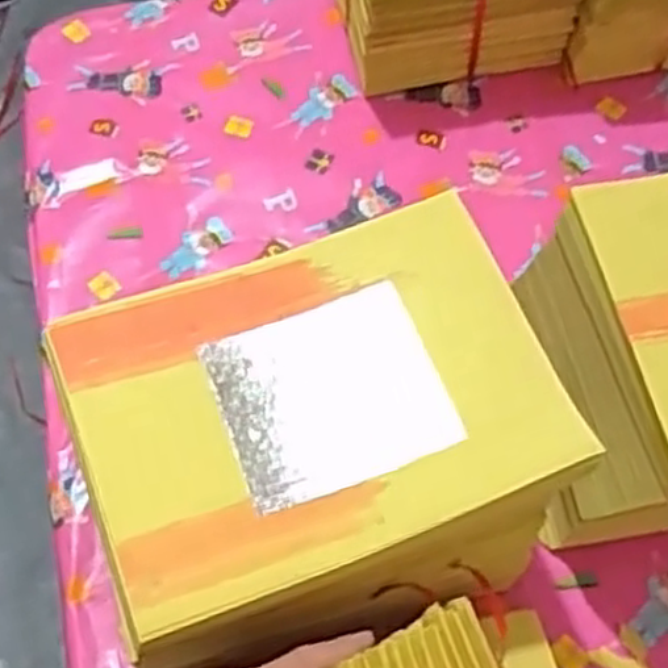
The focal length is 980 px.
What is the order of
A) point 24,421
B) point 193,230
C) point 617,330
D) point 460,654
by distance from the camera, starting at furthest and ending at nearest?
point 24,421, point 193,230, point 617,330, point 460,654

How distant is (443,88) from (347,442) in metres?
0.396

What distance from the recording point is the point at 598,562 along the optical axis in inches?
24.23

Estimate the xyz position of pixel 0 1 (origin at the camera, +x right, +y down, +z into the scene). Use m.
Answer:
(-0.610, -0.608, 1.762)

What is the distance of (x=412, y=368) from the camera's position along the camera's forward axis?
0.498 metres

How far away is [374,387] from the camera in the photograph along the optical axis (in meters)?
0.493

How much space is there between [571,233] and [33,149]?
1.436ft

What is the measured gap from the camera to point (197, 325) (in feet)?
1.616

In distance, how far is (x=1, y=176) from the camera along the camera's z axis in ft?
5.321

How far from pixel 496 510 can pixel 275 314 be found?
0.481 ft

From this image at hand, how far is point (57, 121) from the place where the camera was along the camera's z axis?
0.757 metres

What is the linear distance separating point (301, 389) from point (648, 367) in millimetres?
168

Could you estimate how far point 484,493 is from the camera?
0.460m

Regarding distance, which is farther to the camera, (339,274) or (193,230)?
(193,230)

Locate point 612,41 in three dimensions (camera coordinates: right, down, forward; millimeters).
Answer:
(208, -219, 735)

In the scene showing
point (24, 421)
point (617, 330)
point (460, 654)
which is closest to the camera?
point (460, 654)

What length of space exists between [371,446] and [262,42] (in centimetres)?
44.0

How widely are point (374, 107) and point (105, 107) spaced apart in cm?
21.2

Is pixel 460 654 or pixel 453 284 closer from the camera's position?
pixel 460 654

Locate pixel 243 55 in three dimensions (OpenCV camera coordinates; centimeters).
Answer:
(-7.4, -22.7, 79.2)

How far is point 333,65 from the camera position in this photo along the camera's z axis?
0.786m

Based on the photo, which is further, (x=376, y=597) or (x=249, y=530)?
(x=376, y=597)

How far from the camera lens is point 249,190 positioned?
2.417ft
